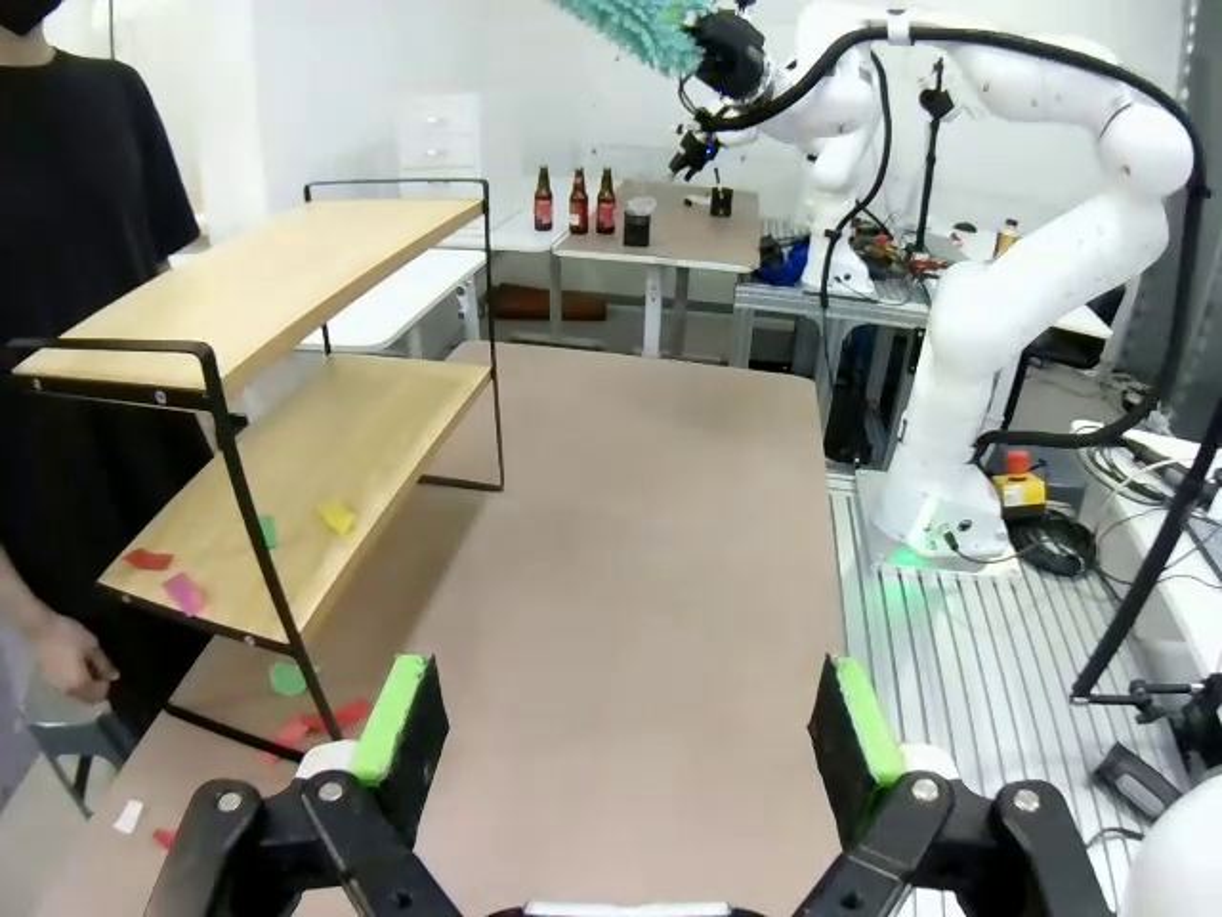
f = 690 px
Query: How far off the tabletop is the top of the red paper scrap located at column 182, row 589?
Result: 162 mm
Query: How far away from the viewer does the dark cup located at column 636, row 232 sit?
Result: 1994 mm
